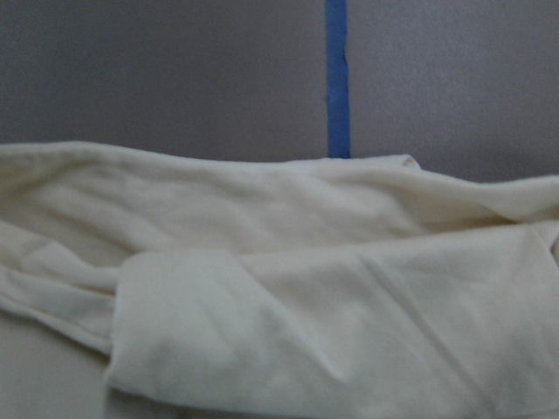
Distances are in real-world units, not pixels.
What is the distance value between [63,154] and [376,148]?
0.432 ft

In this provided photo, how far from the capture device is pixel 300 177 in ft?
0.541

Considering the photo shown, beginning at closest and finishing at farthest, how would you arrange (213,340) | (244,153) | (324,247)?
(213,340), (324,247), (244,153)

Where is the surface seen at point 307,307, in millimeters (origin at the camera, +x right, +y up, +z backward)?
(10, -36, -147)

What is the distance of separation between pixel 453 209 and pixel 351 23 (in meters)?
0.098

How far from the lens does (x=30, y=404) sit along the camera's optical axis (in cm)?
15.3

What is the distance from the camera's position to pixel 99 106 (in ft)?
0.608

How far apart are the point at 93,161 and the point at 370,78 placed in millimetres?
126

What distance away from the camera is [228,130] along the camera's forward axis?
0.182 metres

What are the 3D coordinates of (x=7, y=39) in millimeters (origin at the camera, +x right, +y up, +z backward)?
(-131, 81, -192)

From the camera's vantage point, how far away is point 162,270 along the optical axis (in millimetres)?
149

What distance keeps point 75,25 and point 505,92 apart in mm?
202

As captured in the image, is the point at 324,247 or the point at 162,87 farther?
the point at 162,87

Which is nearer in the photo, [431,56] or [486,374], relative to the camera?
[486,374]

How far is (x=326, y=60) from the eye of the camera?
0.186 m

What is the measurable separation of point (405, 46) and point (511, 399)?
0.495ft

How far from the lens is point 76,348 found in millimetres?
156

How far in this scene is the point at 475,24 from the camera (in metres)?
0.187

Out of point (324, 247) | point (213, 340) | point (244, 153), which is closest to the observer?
point (213, 340)

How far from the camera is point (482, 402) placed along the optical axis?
14.2cm

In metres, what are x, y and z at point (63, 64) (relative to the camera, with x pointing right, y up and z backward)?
(-0.102, 0.068, -0.189)

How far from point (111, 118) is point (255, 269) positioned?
0.099 metres

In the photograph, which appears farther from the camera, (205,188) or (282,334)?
(205,188)
